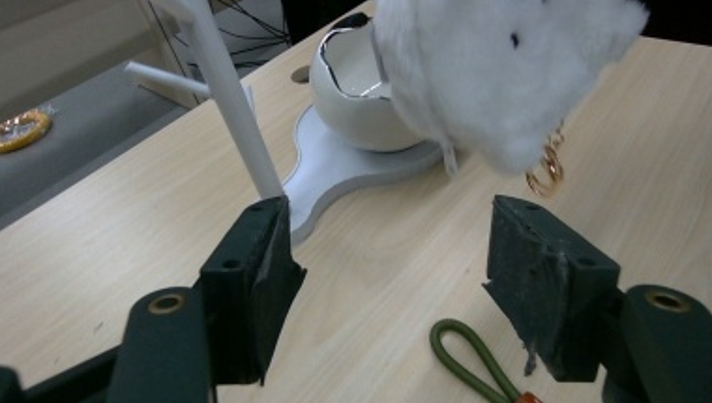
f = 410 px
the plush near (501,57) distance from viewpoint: 18 cm.
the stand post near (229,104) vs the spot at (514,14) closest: The spot at (514,14).
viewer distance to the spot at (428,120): 18 cm.
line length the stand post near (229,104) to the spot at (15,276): 28 cm.
